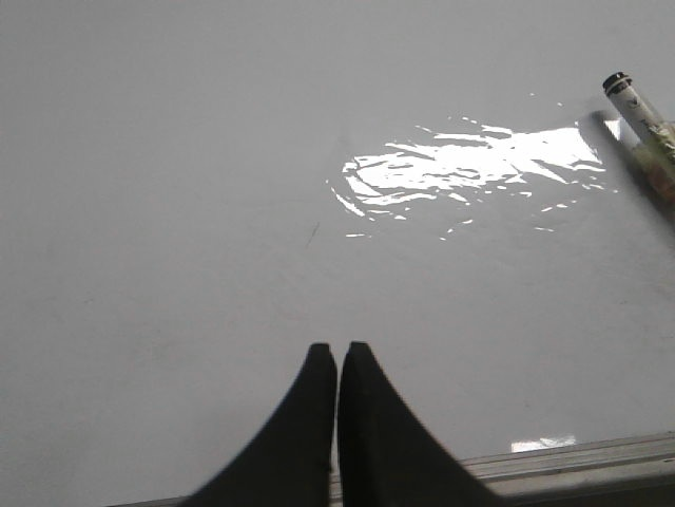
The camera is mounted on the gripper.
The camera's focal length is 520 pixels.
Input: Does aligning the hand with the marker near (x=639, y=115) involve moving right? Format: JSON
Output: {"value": true}
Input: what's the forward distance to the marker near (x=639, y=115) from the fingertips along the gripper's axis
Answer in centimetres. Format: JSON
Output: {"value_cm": 19.7}
